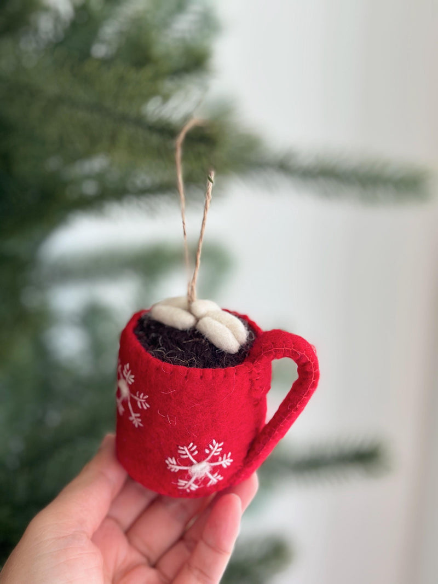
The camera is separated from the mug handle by 310 mm.
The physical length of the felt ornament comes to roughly 161 mm.
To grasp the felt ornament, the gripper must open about 83 mm.
